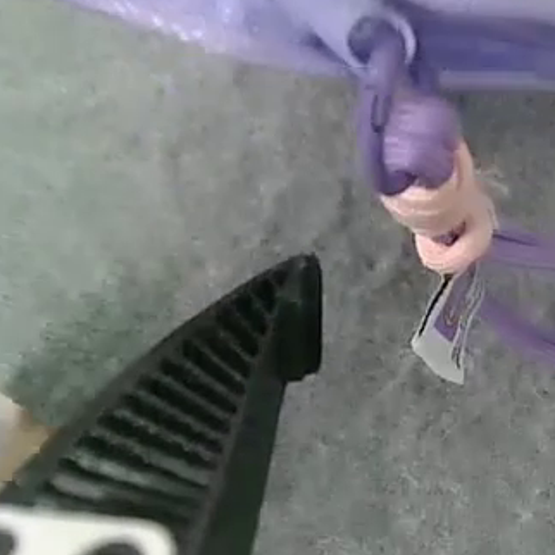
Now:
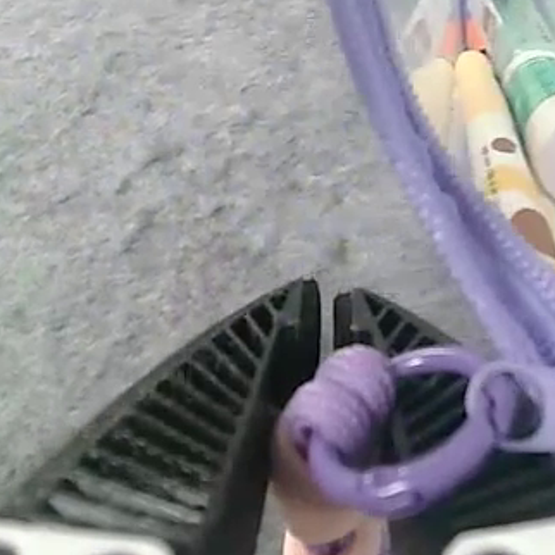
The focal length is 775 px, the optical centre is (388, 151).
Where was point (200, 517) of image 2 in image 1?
on the gripper
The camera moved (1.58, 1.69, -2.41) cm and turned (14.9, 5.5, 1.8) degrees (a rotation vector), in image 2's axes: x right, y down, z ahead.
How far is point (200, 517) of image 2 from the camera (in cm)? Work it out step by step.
Same point in image 1: it moves with the camera, so can't triangulate
Estimated depth ≈ 7.8 cm
